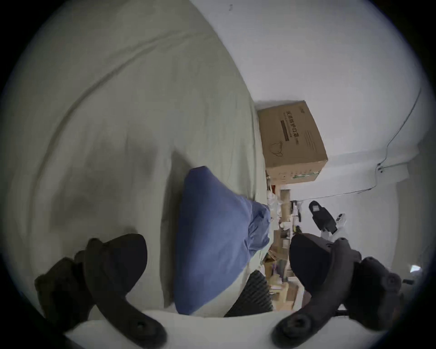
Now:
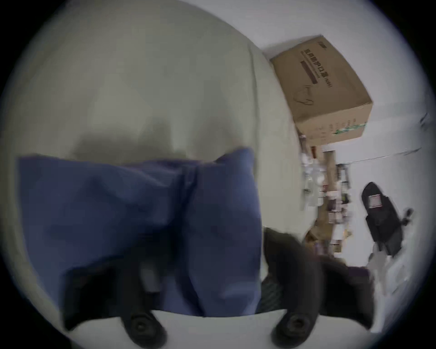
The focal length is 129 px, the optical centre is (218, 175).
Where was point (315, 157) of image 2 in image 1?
[274, 193]
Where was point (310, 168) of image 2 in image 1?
[272, 201]
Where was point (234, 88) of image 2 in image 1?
[248, 148]
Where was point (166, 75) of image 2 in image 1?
[233, 138]
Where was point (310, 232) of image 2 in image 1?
[267, 255]
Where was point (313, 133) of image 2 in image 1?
[276, 176]
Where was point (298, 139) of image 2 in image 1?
[266, 180]
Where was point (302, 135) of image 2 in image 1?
[268, 176]
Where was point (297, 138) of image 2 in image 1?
[266, 179]
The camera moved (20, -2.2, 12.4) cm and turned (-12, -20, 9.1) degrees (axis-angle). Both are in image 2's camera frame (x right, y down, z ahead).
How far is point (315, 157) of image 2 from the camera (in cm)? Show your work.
In image 1: (274, 193)
Lens distortion: too large to triangulate
Depth ≈ 91.2 cm
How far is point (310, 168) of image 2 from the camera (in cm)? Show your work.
In image 1: (272, 201)
Lens distortion: too large to triangulate
Depth ≈ 57.8 cm
